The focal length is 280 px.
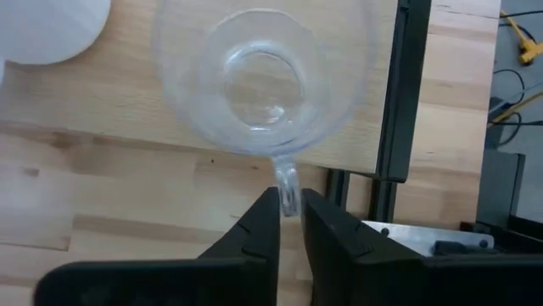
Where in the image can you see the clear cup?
(258, 81)

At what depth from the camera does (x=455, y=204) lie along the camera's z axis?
0.328 m

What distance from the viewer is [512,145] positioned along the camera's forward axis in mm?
1133

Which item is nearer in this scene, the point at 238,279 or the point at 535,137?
the point at 238,279

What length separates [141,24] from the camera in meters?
0.168

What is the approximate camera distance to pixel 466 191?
0.330m

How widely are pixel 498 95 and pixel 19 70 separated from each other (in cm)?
149.5

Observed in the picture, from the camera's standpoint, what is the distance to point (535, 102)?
114.5 cm

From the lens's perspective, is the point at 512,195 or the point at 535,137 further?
the point at 535,137

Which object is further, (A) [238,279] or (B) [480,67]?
(B) [480,67]

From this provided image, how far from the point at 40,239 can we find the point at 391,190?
1.300 ft

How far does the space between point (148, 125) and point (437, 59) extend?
33.8 centimetres

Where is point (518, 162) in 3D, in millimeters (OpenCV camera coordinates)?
(935, 37, 1027)

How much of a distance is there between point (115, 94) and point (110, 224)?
0.204m

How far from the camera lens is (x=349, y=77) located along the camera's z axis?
6.93 inches

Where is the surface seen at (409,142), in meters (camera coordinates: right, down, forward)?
(0.076, -0.006, 0.150)

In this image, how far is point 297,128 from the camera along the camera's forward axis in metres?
0.172

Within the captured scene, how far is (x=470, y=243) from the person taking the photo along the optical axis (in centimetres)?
30.2
